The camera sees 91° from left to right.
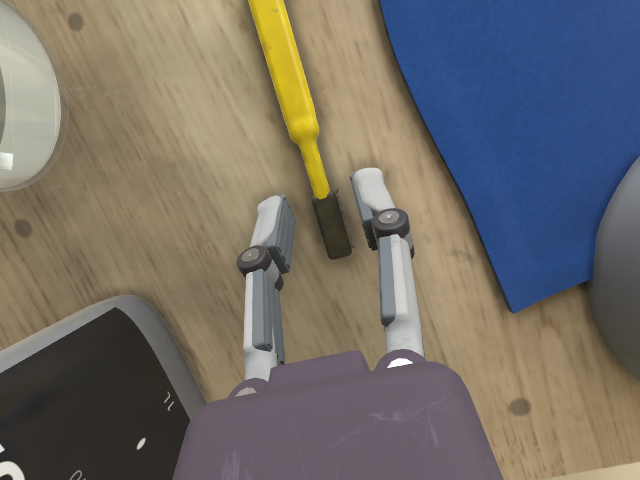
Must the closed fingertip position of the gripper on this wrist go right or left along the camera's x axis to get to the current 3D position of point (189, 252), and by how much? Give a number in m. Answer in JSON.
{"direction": "left", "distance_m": 0.073}

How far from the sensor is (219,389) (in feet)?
0.630

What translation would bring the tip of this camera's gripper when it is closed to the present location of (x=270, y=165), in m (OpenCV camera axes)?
(-0.026, -0.028, 0.029)

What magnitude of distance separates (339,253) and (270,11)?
0.106m

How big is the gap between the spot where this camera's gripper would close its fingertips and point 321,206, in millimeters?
15

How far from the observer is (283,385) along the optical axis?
6.3cm

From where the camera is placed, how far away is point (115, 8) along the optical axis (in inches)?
5.91

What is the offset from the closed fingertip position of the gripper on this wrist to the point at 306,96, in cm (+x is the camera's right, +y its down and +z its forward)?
(-0.7, -5.2, 0.6)

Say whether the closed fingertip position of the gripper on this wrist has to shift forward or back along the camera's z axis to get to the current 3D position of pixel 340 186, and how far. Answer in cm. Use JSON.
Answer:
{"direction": "forward", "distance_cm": 2.7}

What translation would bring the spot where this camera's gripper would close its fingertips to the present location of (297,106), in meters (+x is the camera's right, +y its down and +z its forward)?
(-0.011, -0.048, 0.006)

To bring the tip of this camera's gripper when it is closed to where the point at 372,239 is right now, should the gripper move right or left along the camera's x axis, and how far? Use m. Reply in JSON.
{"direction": "right", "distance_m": 0.018}

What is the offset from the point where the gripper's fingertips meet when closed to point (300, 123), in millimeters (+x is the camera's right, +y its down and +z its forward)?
(-10, -41, 7)

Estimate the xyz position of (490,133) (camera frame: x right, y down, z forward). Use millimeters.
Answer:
(76, -48, 140)

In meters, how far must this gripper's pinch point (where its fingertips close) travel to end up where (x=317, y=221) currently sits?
0.017

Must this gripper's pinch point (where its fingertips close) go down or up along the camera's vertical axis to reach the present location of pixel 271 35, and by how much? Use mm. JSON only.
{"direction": "up", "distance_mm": 76}

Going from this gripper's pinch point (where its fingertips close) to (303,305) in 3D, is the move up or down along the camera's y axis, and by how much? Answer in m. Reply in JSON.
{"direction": "down", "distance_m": 0.045}

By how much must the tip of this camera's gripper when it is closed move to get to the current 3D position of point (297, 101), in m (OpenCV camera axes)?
(-0.011, -0.050, 0.006)

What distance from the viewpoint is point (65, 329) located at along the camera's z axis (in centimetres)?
13.8
